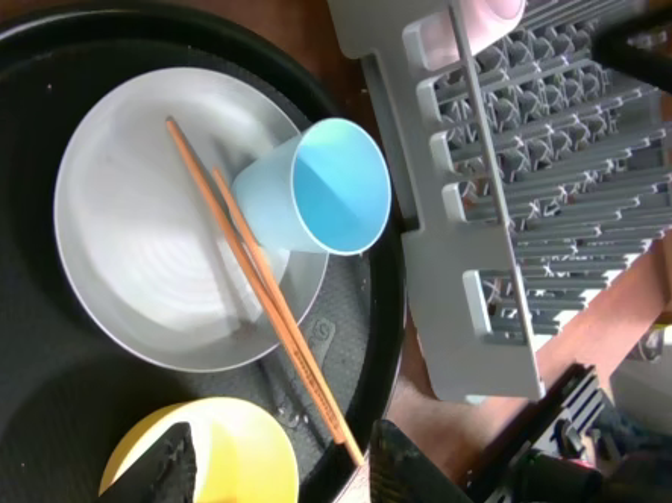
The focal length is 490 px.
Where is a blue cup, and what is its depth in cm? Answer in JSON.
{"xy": [313, 194], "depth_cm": 30.6}
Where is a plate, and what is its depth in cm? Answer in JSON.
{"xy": [155, 274], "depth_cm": 30.2}
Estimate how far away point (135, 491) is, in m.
0.067
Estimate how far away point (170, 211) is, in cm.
30.8
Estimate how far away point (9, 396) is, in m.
0.256
